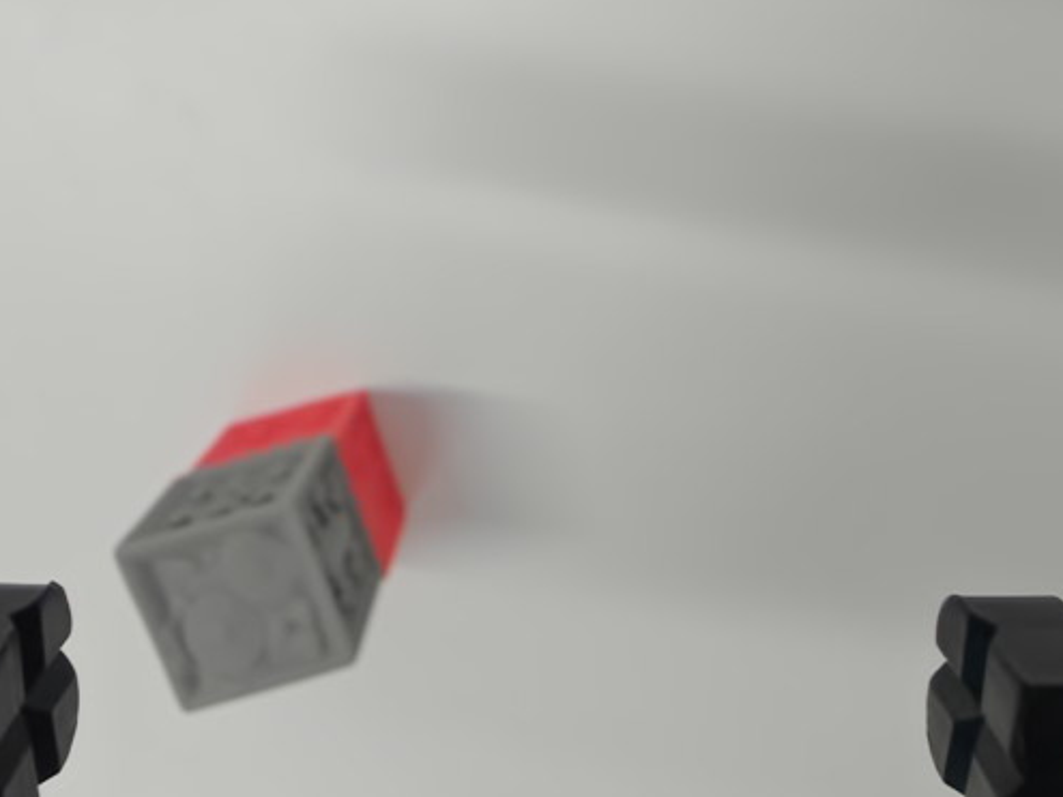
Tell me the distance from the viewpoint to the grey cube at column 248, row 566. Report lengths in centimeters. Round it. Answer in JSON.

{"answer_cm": 31}

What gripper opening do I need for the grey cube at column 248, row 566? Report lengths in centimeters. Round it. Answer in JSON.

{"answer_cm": 7}

